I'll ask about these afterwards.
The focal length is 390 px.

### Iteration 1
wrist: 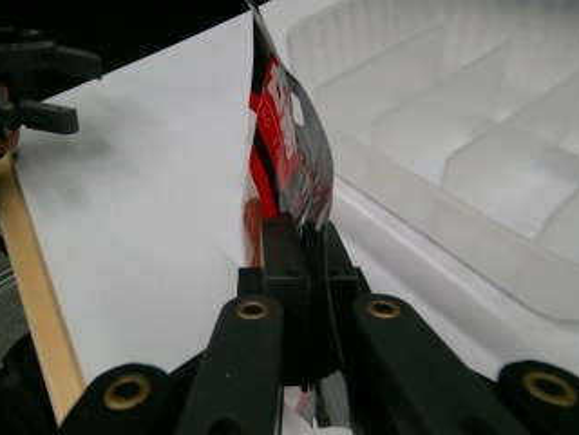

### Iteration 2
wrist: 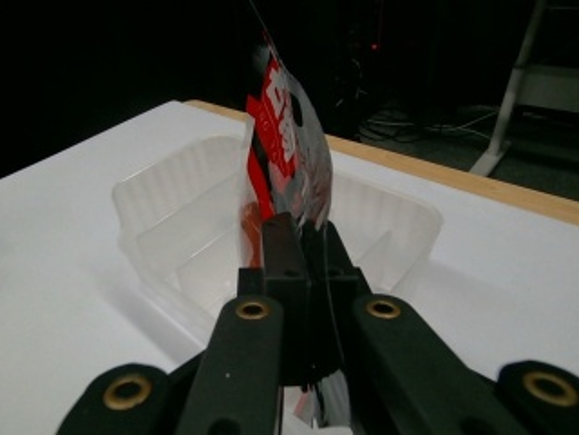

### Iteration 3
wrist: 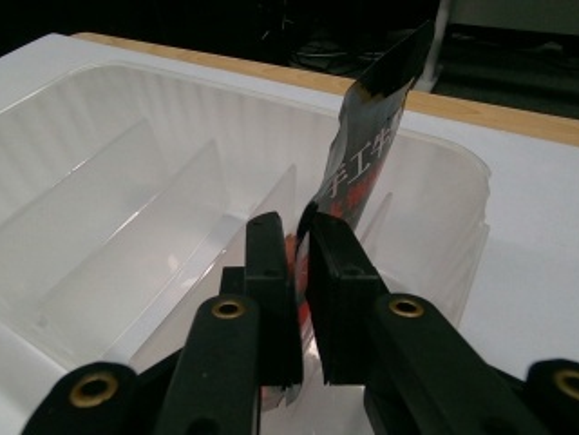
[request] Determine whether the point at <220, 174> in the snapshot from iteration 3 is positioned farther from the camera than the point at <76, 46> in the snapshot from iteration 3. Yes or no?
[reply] No.
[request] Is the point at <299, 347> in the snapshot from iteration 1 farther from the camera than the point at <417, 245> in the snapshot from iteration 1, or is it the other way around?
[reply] The point at <417, 245> in the snapshot from iteration 1 is the more distant one.
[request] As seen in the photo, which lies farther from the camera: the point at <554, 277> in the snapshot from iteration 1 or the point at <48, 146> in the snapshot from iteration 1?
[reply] The point at <48, 146> in the snapshot from iteration 1 sits farther back.
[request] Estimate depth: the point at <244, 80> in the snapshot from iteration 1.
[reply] 419 mm.
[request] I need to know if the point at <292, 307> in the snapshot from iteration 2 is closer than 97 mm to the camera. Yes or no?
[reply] Yes.
